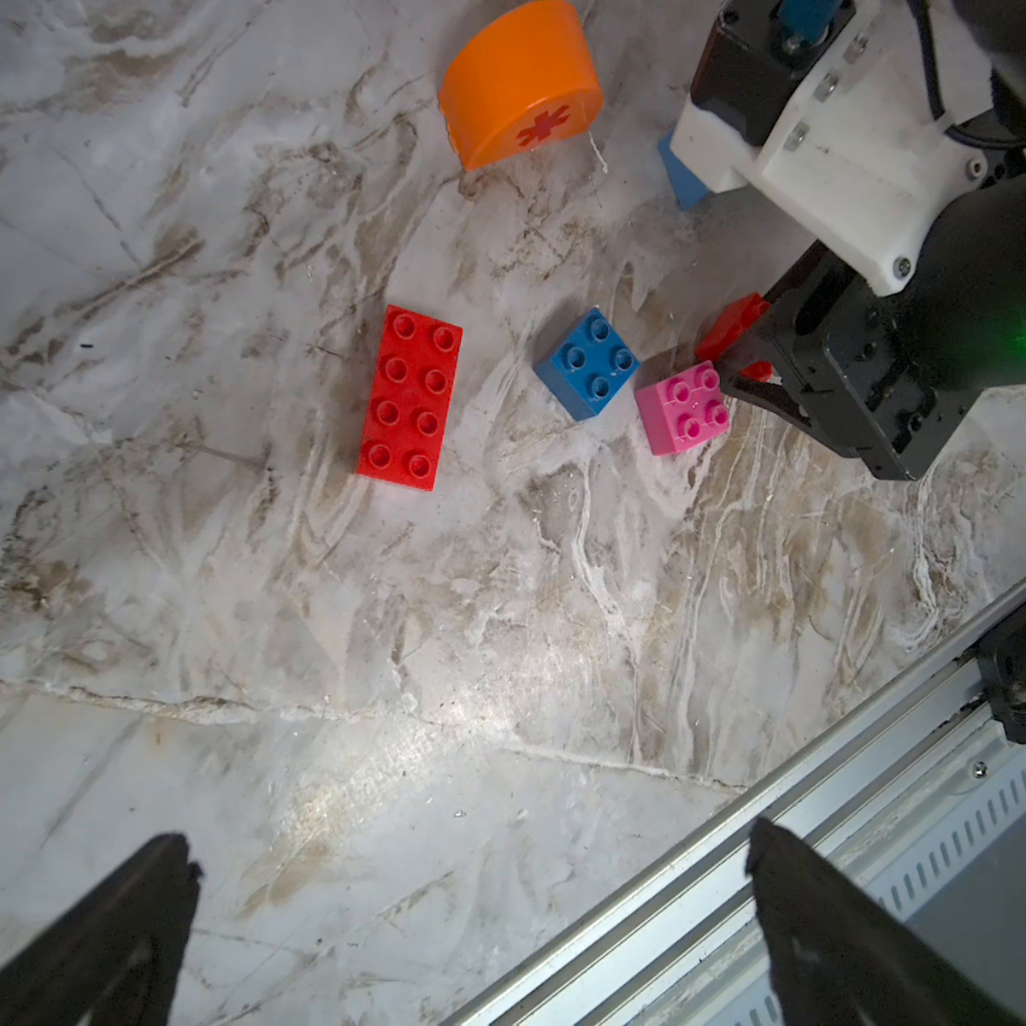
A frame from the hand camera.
Input: At what distance from the camera does the orange dome appear? Round it.
Output: 22 centimetres
Input: Looking at the picture, what's the actual width of the long red brick near <411, 395>? Round it.
Output: 3 centimetres
Input: What depth would a depth sensor at the camera report for the small blue brick near <588, 360>? Round it.
Output: 25 centimetres
Input: What is the distance between the camera and the long red brick near <411, 395>? Round it.
Output: 23 centimetres
Input: Before I go further, how long is the long red brick near <411, 395>? Round it.
Output: 6 centimetres
